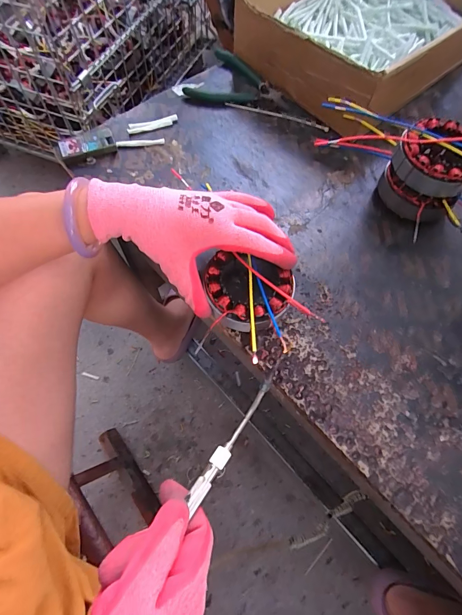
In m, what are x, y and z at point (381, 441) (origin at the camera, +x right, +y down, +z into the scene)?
(0.132, 0.117, 0.308)

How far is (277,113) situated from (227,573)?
0.843 metres

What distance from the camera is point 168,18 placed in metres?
1.011

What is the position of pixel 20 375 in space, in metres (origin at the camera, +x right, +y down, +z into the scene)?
(-0.213, 0.069, 0.348)

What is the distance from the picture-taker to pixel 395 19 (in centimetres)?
50.8

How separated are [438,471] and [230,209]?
0.288 meters

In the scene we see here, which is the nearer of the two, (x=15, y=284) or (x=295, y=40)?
(x=15, y=284)

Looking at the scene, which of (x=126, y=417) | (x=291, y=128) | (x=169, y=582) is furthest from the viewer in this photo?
(x=126, y=417)

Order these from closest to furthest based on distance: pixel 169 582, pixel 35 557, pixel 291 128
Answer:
1. pixel 169 582
2. pixel 35 557
3. pixel 291 128

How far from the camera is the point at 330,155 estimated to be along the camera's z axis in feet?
1.455

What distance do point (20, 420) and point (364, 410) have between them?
0.340 meters

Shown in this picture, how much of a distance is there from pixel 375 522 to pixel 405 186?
73.1 centimetres

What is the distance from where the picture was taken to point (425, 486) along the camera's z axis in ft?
0.966

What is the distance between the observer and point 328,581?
0.715 meters

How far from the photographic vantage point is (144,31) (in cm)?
97.3

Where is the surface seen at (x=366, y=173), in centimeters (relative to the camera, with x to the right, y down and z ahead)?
(17.1, -17.0, 43.5)

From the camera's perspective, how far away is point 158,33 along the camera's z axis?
1.038 m

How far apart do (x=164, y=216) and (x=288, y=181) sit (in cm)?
20.8

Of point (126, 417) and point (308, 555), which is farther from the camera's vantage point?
point (126, 417)

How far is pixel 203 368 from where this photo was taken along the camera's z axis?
73.5 centimetres

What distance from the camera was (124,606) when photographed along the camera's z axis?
0.191 m

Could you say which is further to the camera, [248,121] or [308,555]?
[308,555]

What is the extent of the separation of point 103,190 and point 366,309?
0.913ft
